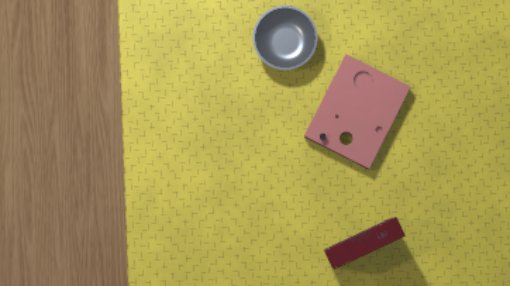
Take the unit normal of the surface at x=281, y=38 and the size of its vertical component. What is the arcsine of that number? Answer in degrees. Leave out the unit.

90

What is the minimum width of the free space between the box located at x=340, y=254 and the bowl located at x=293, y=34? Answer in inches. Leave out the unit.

9.2

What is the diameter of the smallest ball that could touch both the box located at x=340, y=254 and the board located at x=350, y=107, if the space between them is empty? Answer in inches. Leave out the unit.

2.8

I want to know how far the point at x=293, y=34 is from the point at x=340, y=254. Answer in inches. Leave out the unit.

12.2

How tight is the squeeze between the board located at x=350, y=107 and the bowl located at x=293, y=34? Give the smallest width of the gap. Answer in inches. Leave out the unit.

1.5

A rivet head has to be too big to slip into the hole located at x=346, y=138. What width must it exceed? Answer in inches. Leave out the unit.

0.7

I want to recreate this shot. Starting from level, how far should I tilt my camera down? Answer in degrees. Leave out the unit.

83

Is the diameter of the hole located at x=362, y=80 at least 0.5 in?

Yep

